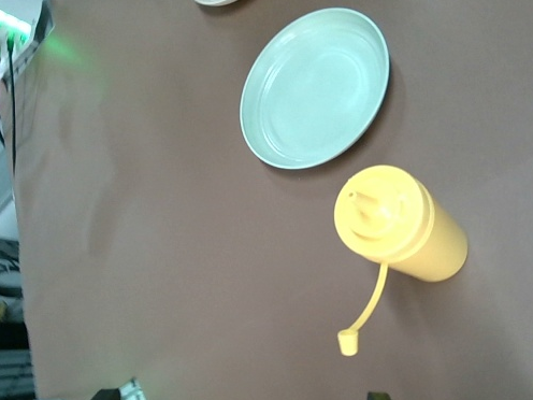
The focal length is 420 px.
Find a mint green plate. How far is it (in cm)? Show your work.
Location: (317, 82)
Endpoints: (252, 151), (377, 26)
Size in the image = sqrt((377 - 252)**2 + (151 - 26)**2) = 177 px
Actual size ~ 19.9 cm
Depth = focal length * actual size / size in the image = 420 * 19.9 / 177 = 47.2 cm
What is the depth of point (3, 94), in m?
1.026
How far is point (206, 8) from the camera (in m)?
0.657
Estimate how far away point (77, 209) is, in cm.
76.6
